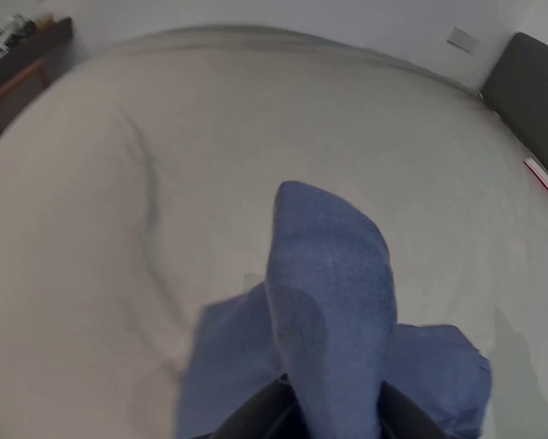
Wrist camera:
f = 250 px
Q: How far does the surface at [480, 118] lie from the point of view of this shot? (in cm) Just the number.
A: 74.0
Q: How far does the surface at [478, 435] lie from the point of view of this shot? (in cm) Just the number.
A: 13.2
Q: How far does the surface at [114, 186] lie from the point of view of this shot? (in cm) Just the number.
A: 33.1
Q: How far does the surface at [209, 146] lie from the point of view of this shot? (in cm) Just the number.
A: 39.4
Q: How far does the surface at [283, 154] lie from the point of view of this shot? (in cm) Just the number.
A: 39.5
